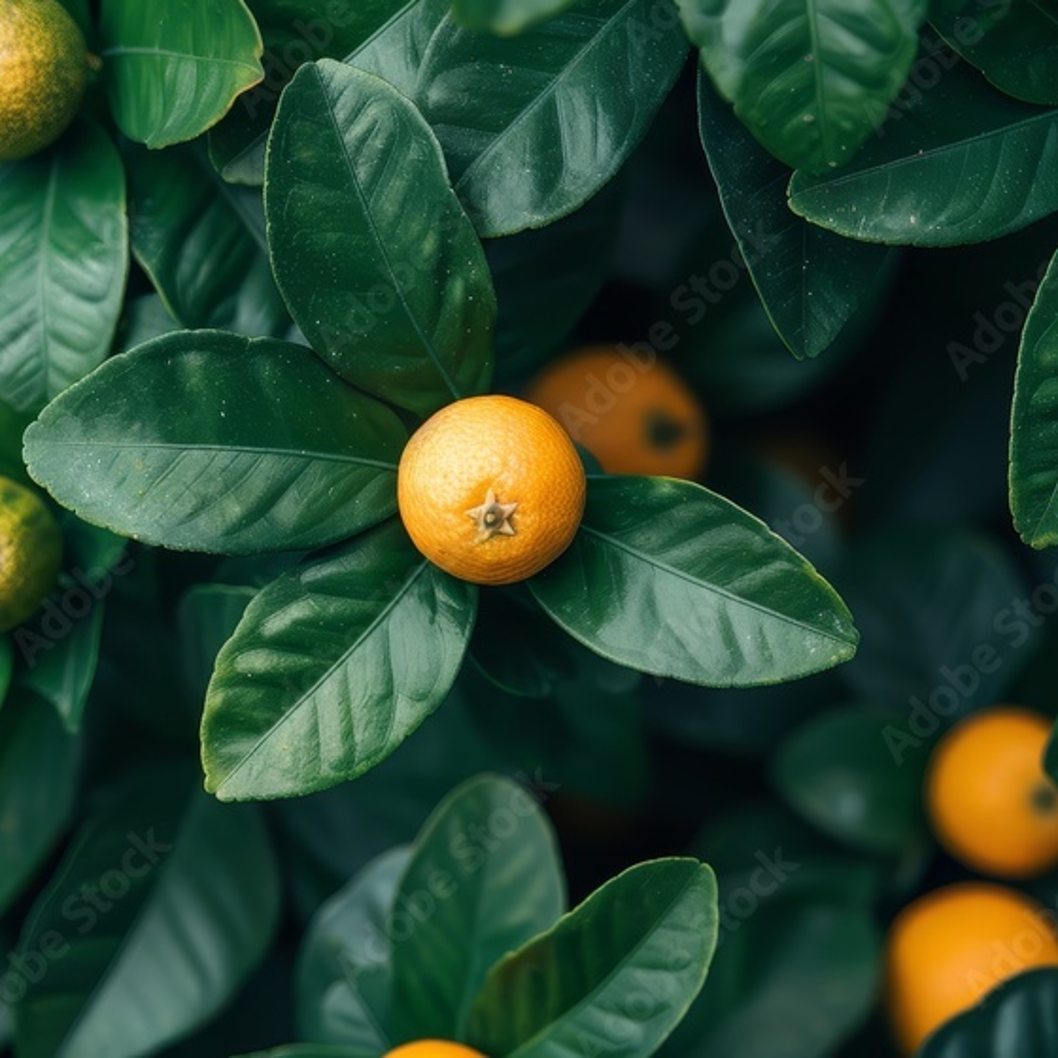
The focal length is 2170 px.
**Is the ripe orange fruit at 490,490 small enough across to fit a 4 inches opening?
A. No
B. Yes**
B

**how big is the green leaf at 220,448 lengthwise
A. 14.5 inches
B. 6.6 inches
C. 3.0 inches
D. 31.7 inches**
C

**Find the true width of the green leaf at 220,448.
A. 1.8 inches
B. 1.1 inches**
A

**What's the length of the vector from the ripe orange fruit at 490,490 to the green leaf at 220,448?
A. 5.2 inches
B. 2.3 inches
C. 7.8 inches
D. 3.4 inches**
B

**What's the camera's distance to the ripe orange fruit at 490,490?
A. 36.8 inches
B. 17.5 inches**
B

**Please tell me the depth of the green leaf at 220,448 as seen from the camera.
A. 17.8 inches
B. 38.2 inches
C. 26.1 inches
D. 12.2 inches**
A

